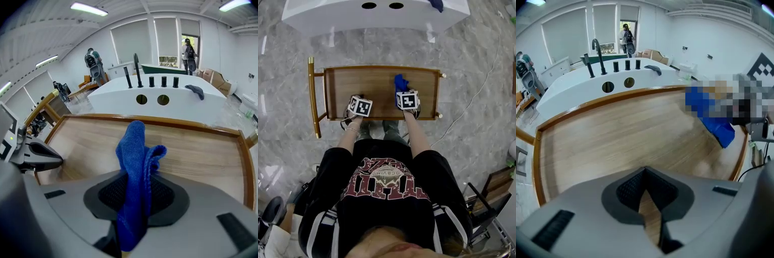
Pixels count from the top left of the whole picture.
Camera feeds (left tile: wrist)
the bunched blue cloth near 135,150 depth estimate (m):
0.096
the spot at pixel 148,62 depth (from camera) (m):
2.507
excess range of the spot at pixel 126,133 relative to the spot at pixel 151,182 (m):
0.040
